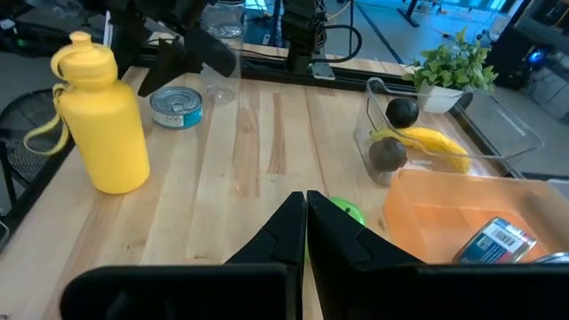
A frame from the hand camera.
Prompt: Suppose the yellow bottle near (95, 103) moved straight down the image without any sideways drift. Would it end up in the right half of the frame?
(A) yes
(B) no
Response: (B) no

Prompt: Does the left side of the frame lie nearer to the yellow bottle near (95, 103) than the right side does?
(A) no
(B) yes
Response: (B) yes

